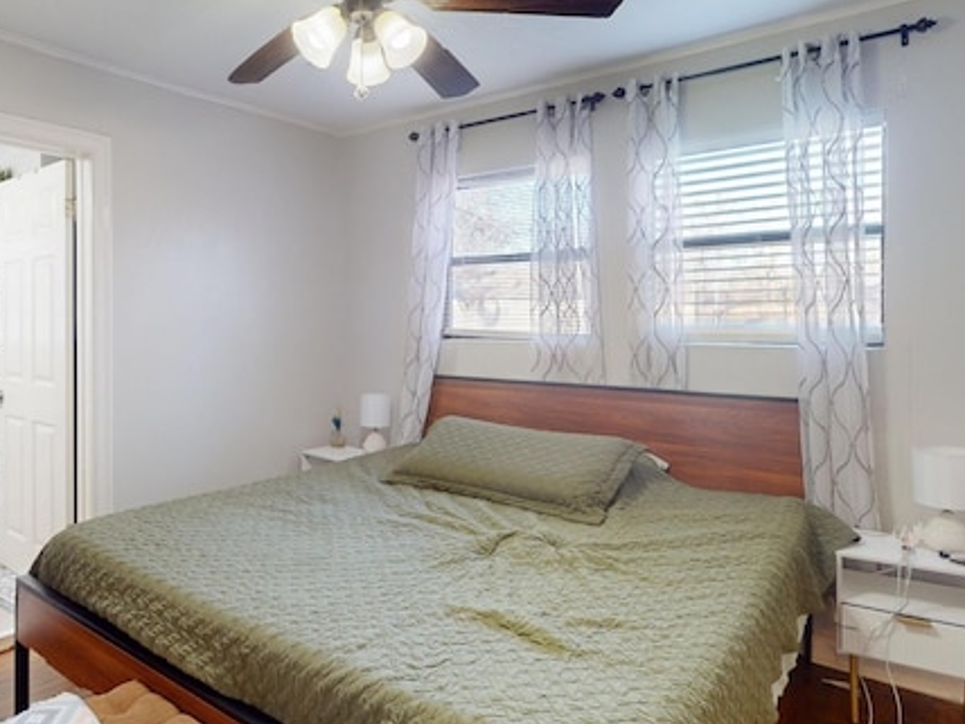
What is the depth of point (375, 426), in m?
3.790
